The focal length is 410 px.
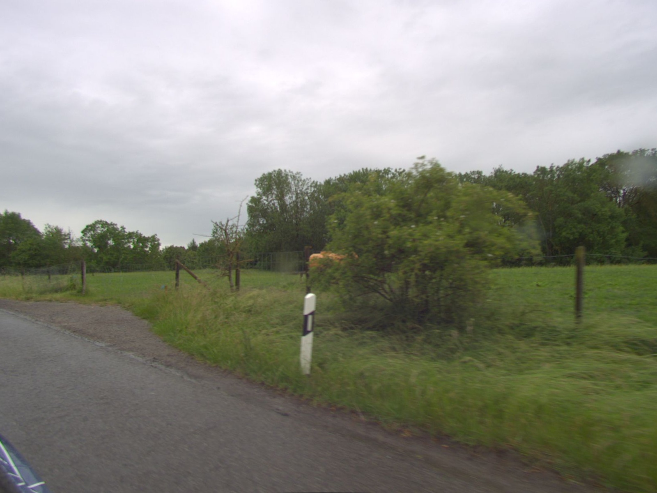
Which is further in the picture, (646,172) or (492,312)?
(646,172)

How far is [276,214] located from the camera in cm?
7787

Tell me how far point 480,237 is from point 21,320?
33.1 ft

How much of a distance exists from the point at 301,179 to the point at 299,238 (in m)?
11.1

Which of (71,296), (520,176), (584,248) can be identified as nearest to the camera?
(584,248)

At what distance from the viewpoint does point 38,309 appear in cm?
1194

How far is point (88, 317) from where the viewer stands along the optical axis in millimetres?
10229

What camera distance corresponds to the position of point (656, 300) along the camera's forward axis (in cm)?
896

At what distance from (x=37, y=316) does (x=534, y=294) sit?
37.8 ft

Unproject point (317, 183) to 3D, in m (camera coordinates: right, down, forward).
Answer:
(-2.15, -11.90, 79.41)

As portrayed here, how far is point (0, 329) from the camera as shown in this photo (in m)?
8.25

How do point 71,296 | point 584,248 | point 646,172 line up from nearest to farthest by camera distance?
point 584,248
point 71,296
point 646,172

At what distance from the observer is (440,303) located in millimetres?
5798

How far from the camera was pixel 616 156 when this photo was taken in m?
78.9

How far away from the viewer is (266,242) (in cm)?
7294

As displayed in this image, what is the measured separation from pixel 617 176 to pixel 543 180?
48.7ft

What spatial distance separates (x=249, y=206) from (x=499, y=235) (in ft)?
245

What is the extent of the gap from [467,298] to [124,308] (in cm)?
965

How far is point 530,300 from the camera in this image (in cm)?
517

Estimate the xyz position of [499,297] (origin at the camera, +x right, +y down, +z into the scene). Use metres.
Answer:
(1.86, 0.53, 4.43)

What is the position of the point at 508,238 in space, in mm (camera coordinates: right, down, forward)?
(2049, -94, 4672)

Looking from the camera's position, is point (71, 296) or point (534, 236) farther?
point (71, 296)

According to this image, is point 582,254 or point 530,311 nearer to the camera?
point 582,254
